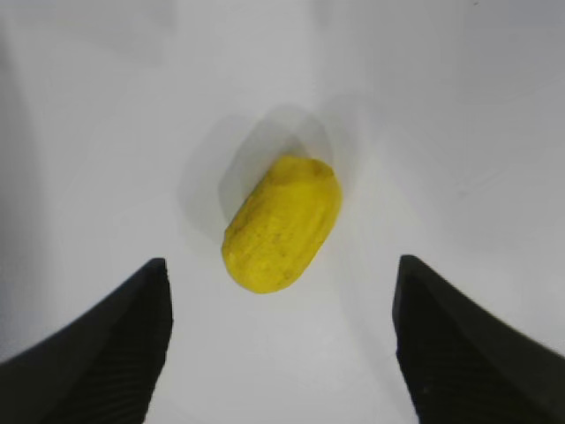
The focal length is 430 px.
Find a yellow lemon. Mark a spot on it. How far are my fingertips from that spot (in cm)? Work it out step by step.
Where the fingertips would meet: at (280, 286), depth ≈ 12.1 cm
Yellow lemon: at (281, 225), depth ≈ 19.2 cm
Forward = object depth - fingertip depth = 19.2 - 12.1 = 7.1 cm
Right of the fingertips ≈ 0.0 cm
Down from the fingertips ≈ -1.2 cm
Straight-line distance = √(forward² + right² + down²) = √(7.1² + 0.0² + (-1.2)²) = 7.2 cm
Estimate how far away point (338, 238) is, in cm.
24.1
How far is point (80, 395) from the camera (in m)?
0.068
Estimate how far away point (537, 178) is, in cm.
23.5
